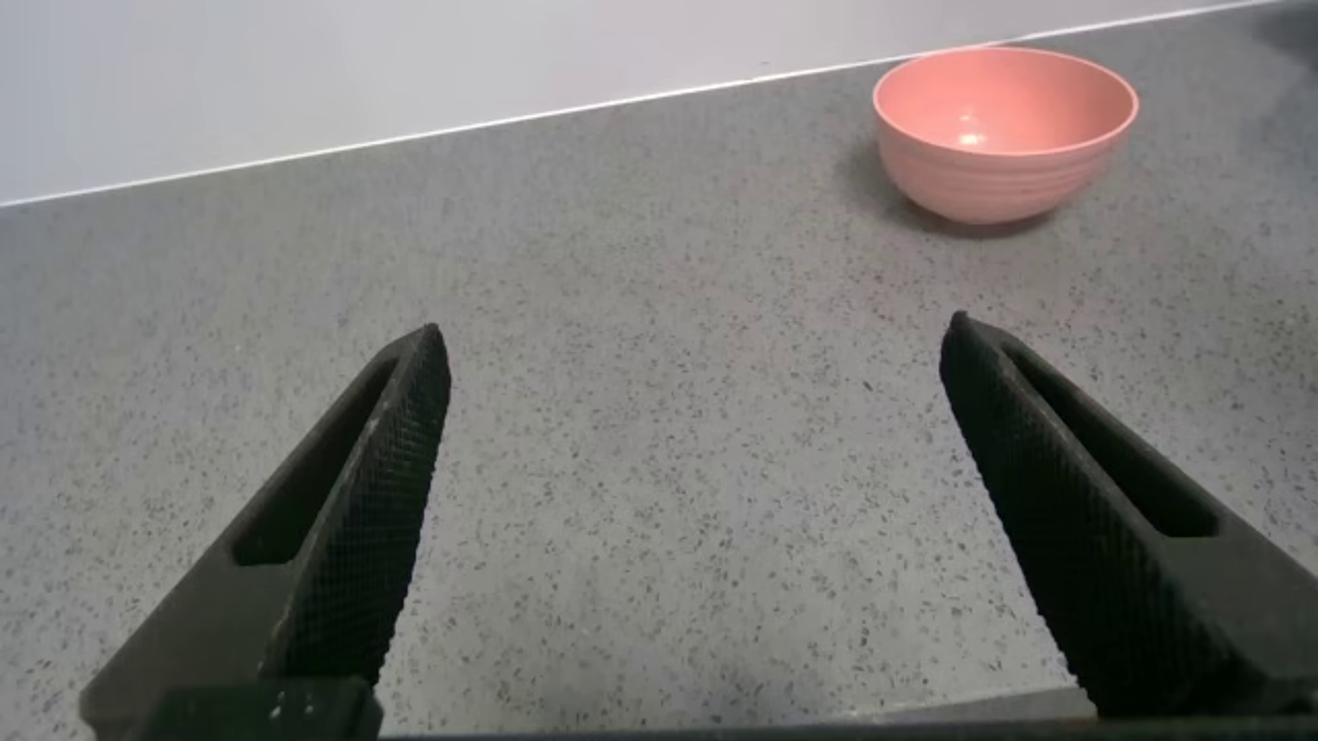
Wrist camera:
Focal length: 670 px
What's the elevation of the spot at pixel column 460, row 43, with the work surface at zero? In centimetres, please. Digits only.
7
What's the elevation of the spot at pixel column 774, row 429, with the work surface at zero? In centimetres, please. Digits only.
0
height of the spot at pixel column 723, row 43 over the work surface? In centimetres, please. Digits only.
4
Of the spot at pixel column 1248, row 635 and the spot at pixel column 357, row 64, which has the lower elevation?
spot at pixel column 357, row 64
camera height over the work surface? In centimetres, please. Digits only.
26
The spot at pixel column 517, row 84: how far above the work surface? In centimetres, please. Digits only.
3
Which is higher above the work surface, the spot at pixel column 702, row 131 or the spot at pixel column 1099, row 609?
spot at pixel column 1099, row 609
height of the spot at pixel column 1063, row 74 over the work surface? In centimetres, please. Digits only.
7
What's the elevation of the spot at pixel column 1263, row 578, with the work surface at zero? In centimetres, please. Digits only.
19
